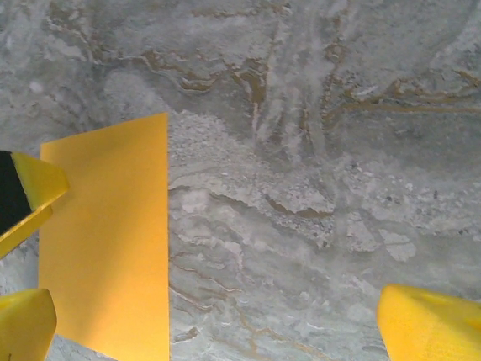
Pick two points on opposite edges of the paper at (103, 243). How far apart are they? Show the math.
True span ~ 19.5 cm
Endpoints: (102, 129), (104, 354)
Span in the image = sqrt((104 - 102)**2 + (354 - 129)**2) = 225 px
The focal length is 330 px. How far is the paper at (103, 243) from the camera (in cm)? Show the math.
Depth = focal length * true span / span in the image = 330 * 19.5 / 225 = 28.6 cm
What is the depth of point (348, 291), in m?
0.16
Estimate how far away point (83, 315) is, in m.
0.30
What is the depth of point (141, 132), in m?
0.26
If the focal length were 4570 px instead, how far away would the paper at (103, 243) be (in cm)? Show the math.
Depth = focal length * true span / span in the image = 4570 * 19.5 / 225 = 396.1 cm
